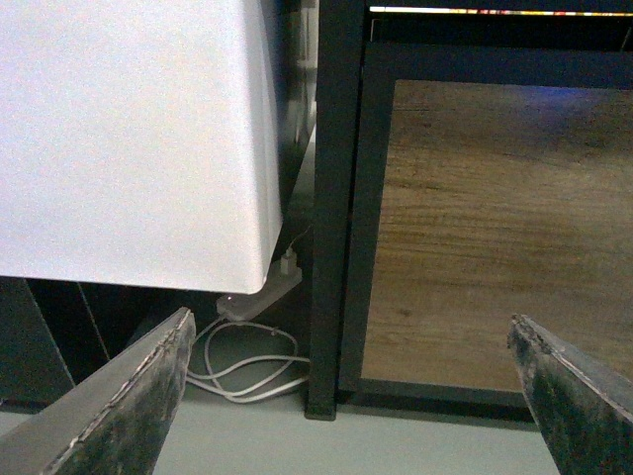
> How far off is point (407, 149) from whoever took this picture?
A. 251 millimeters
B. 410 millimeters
B.
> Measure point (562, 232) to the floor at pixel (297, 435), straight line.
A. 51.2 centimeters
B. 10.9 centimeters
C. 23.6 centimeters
A.
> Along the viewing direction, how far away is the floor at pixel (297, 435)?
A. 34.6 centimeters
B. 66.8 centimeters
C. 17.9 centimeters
B.
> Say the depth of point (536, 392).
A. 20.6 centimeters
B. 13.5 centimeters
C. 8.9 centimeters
C.
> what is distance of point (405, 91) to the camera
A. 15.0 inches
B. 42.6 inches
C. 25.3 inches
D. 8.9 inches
A.
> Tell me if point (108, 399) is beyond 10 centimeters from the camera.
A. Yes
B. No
B.
